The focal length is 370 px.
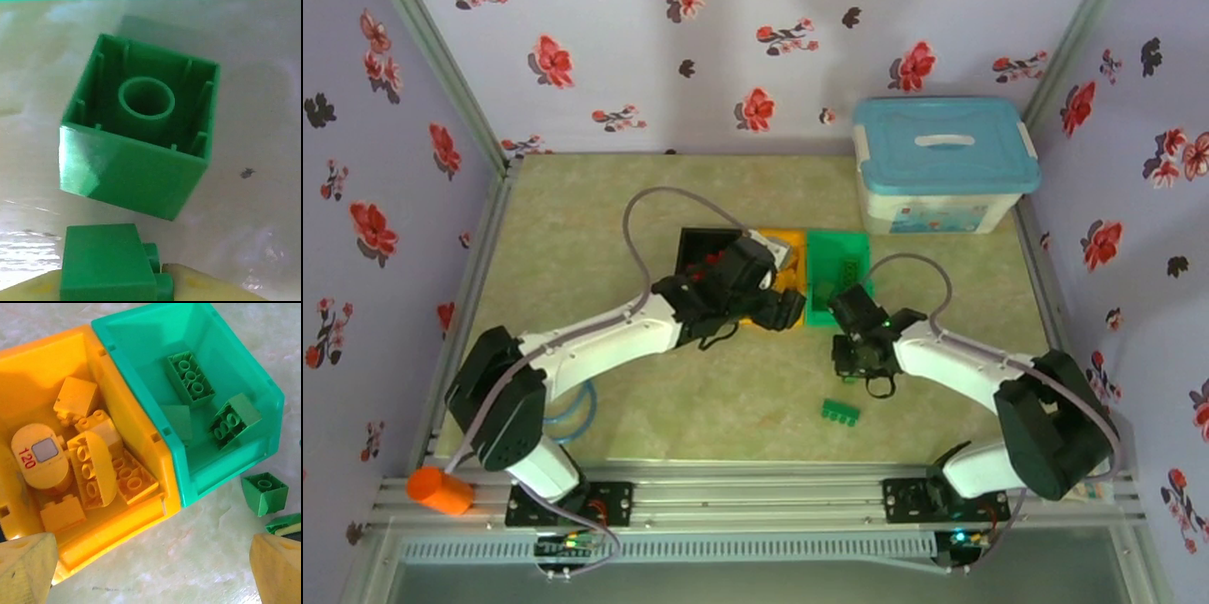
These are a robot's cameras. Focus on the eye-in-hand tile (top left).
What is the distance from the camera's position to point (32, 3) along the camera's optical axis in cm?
9.8

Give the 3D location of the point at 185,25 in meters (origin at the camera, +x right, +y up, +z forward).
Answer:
(0.009, 0.034, 0.100)

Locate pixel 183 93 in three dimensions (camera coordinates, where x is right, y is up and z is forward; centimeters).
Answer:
(0.8, 1.4, 9.2)

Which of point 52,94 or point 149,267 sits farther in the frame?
point 52,94

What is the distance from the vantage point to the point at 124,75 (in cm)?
9.2

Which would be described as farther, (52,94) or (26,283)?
(52,94)

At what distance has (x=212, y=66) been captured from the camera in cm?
9.2

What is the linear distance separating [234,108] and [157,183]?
36 mm

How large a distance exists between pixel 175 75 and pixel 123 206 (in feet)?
0.118

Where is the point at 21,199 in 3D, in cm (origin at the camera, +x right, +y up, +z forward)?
(-3.9, -1.5, 10.8)

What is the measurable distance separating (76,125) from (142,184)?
0.070 ft

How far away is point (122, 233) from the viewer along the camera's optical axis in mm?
97

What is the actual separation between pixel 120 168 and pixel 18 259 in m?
0.055

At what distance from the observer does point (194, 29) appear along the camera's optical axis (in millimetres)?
100

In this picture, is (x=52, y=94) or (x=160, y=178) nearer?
(x=160, y=178)

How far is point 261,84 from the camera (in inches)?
4.06

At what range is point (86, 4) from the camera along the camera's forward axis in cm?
9.9

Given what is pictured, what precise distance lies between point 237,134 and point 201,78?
0.071 ft

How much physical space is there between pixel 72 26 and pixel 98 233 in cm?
5.7

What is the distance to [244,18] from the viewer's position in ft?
0.328

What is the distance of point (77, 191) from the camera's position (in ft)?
0.303
